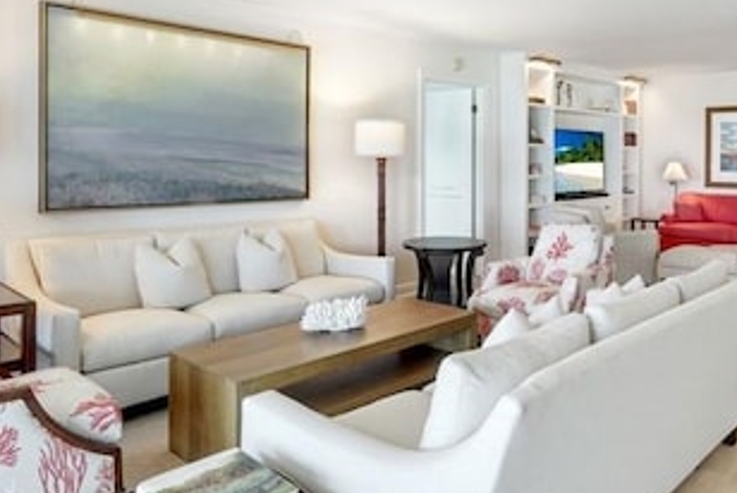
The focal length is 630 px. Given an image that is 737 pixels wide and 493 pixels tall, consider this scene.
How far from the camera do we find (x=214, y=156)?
176 inches

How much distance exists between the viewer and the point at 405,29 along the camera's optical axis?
16.6ft

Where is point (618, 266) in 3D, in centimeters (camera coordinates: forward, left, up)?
(512, -215, -17)

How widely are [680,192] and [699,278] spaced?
6.00 m

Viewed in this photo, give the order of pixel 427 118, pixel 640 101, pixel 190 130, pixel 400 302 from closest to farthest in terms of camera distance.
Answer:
pixel 400 302 → pixel 190 130 → pixel 427 118 → pixel 640 101

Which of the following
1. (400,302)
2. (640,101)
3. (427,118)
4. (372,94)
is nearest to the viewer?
(400,302)

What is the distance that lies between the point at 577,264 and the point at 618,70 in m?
4.05

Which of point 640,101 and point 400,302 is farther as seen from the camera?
point 640,101

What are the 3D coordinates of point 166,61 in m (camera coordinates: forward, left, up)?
(4.17, 1.23, 1.19)

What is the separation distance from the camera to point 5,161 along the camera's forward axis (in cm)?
379

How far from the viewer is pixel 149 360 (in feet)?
11.3

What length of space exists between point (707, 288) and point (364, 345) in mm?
1481

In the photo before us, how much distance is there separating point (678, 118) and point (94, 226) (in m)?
6.75

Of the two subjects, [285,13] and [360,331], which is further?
[285,13]

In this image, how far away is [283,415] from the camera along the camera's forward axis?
5.86 ft

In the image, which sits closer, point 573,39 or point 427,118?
point 573,39

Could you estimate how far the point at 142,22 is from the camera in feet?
13.3

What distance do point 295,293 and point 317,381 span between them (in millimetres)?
1004

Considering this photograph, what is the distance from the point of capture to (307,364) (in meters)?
2.70

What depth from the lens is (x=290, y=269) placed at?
430 centimetres

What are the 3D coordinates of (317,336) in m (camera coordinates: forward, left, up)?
(3.09, 0.20, -0.40)

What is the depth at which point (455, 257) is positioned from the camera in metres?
5.03

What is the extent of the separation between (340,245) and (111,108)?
6.36 feet
